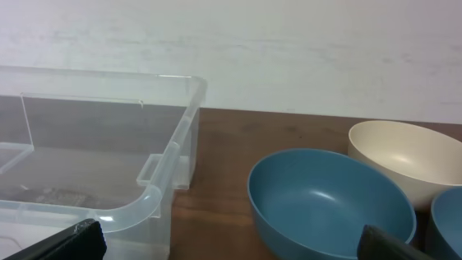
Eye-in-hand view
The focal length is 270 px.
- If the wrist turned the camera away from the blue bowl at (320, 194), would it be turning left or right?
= left
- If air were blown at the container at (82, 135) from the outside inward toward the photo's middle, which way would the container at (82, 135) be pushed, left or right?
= right
